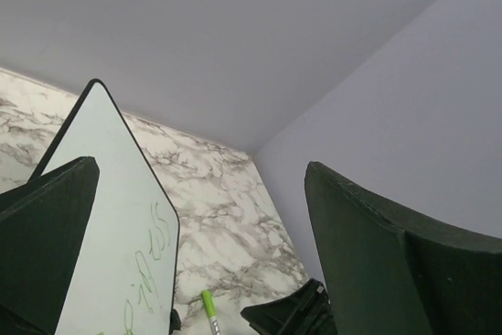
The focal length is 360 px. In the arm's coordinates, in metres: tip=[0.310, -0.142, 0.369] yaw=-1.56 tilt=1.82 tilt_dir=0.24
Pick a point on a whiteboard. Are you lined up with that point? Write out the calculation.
Whiteboard: pixel (113, 222)
Spot straight below the gripper: below the picture
Offset right in the picture ≈ 0.058 m
Offset up in the picture ≈ 0.175 m
Picture right, in the arm's axes = (cos(yaw), sin(yaw)) = (cos(-1.56), sin(-1.56)) = (0.011, -1.000)
Picture up, in the arm's axes = (-sin(yaw), cos(yaw)) = (1.000, 0.011)
Move = offset right * picture right + offset up * picture up = 0.058 * (0.011, -1.000) + 0.175 * (1.000, 0.011) = (0.176, -0.056) m
Goal = tip + move = (0.310, -0.142) + (0.176, -0.056) = (0.486, -0.198) m
Length of the move = sqrt(0.176^2 + (-0.056)^2) = 0.185 m
Lined up (within 0.02 m)? 0.185 >= 0.02, so no
